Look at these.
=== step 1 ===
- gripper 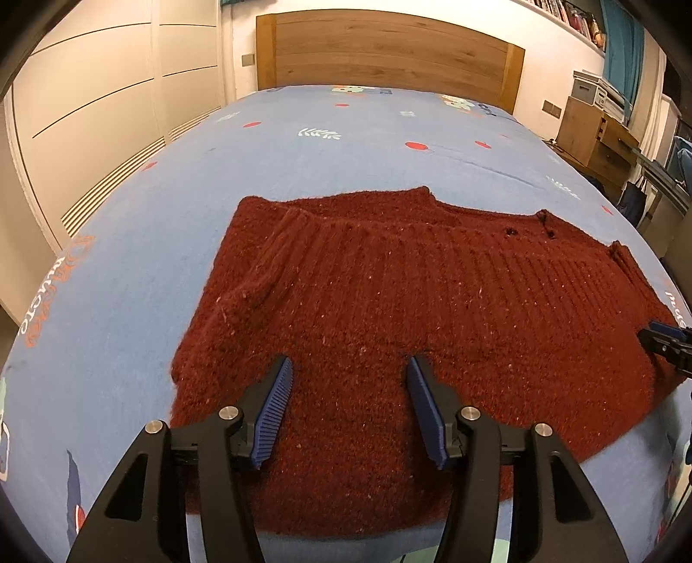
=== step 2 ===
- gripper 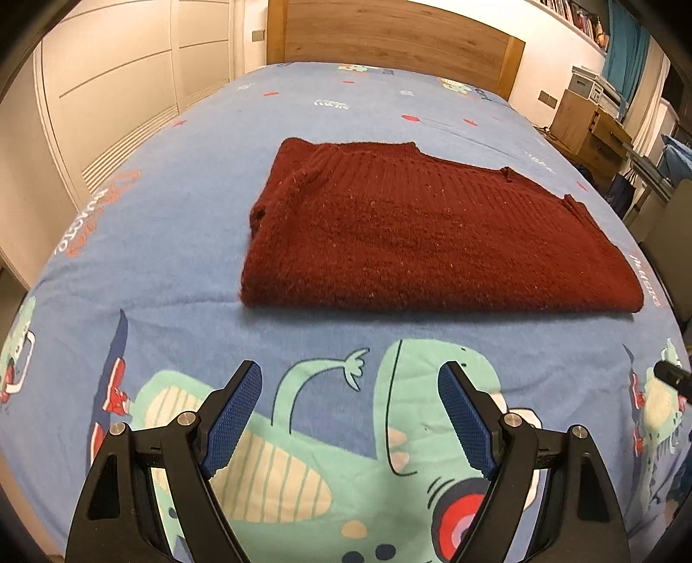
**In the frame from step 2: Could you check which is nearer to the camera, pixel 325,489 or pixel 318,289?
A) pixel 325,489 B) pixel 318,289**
A

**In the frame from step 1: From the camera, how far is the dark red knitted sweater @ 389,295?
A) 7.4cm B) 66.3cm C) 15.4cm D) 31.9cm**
C

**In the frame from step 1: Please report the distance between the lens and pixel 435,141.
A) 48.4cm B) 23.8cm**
A

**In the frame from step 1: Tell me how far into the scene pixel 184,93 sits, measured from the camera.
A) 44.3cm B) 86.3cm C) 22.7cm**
B

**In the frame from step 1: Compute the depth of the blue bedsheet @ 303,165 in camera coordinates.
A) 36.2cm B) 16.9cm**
A

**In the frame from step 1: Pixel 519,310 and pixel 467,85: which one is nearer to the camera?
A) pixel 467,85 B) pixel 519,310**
B

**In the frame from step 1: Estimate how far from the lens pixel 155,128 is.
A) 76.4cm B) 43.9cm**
A

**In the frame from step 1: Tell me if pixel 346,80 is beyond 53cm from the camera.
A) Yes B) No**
A

